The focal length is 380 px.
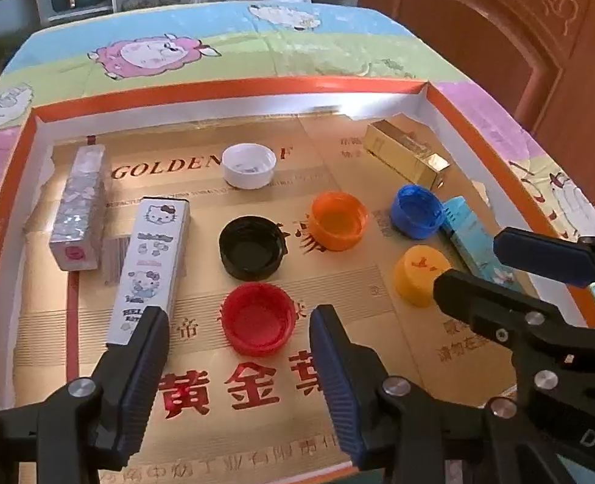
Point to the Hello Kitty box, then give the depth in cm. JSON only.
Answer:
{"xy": [153, 265], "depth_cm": 15.3}

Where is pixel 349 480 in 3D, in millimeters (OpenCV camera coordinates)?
(24, 93, 125)

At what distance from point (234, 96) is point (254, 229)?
4.41 inches

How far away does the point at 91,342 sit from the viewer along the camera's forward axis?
0.140 metres

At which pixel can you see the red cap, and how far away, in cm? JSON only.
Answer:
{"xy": [259, 318], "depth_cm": 15.7}

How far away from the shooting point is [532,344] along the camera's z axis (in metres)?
0.095

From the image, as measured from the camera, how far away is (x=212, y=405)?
13.6 centimetres

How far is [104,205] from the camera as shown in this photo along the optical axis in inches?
6.91

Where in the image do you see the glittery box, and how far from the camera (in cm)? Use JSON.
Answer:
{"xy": [80, 207], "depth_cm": 15.3}

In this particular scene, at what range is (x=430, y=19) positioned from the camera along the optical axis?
0.698 m

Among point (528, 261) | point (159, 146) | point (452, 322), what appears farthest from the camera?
point (159, 146)

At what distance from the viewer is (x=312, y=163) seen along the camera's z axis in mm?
229

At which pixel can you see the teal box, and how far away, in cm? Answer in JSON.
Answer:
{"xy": [468, 231], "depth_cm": 19.8}

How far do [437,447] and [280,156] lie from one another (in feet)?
0.635

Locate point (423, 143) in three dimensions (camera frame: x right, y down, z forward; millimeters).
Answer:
(95, -71, 260)

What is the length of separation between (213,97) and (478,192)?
192mm

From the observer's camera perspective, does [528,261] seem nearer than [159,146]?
Yes

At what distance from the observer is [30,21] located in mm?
1175

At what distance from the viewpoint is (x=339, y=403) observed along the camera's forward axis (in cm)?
8.9

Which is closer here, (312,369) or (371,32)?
(312,369)

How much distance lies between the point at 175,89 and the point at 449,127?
200 mm
